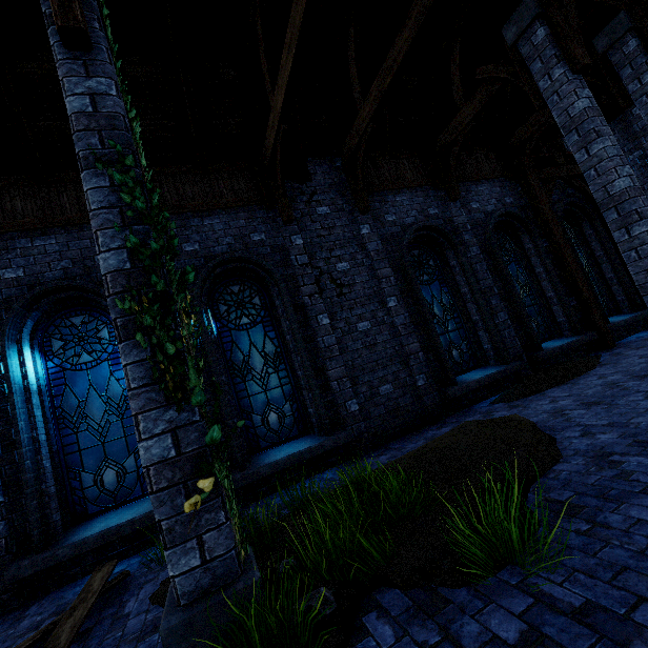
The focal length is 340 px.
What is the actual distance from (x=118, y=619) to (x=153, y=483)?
2.37 m

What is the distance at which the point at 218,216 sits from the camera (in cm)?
731

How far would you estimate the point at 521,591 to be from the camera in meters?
2.21

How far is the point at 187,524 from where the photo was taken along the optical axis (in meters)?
2.49

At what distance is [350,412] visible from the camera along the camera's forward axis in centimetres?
704

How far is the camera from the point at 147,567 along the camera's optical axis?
4.68 m

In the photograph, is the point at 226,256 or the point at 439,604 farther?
the point at 226,256

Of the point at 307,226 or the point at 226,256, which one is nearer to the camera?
the point at 226,256

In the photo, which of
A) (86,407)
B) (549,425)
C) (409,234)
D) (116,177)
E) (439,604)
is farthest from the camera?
(409,234)

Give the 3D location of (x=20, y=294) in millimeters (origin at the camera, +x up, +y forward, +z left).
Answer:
(522, 5793, 5262)

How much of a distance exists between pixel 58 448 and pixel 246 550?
188 inches

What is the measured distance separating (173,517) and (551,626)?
8.11 feet

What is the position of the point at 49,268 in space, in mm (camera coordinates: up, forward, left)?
(999, 6034, 4945)

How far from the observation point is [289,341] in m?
7.05

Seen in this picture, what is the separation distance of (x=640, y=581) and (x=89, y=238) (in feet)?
27.3

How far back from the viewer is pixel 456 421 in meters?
7.17

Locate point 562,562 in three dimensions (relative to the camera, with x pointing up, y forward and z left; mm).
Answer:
(-1649, 2345, -1650)

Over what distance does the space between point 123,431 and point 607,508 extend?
6832 mm

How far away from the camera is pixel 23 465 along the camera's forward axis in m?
5.01

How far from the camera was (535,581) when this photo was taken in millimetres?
2255

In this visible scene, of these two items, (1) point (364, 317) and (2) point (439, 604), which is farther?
(1) point (364, 317)

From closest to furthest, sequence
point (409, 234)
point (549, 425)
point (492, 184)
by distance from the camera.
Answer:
point (549, 425) < point (409, 234) < point (492, 184)

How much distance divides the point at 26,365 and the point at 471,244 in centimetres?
1022
